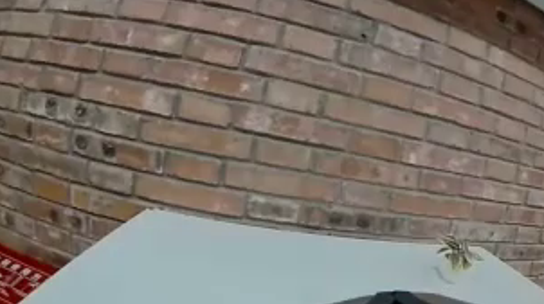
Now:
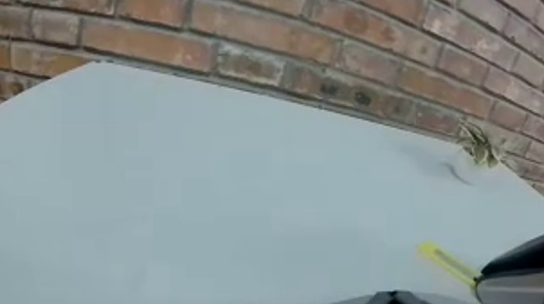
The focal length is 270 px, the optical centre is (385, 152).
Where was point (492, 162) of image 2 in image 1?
[467, 264]
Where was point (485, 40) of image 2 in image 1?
[455, 158]
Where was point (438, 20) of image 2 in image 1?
[413, 153]
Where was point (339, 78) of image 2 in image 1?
[342, 210]
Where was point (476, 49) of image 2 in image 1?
[449, 167]
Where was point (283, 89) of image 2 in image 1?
[300, 224]
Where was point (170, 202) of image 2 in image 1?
out of view
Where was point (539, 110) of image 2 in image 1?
[518, 200]
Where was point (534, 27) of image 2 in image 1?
[495, 136]
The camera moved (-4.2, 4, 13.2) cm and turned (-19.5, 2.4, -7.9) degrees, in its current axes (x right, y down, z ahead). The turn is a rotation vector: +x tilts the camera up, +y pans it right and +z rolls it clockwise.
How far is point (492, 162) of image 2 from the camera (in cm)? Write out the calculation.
Same point in image 1: (467, 264)
Lens distortion: too large to triangulate
Depth ≈ 35.2 cm
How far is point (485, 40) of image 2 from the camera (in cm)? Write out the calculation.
Same point in image 1: (455, 158)
Lens distortion: too large to triangulate
Depth ≈ 49.1 cm
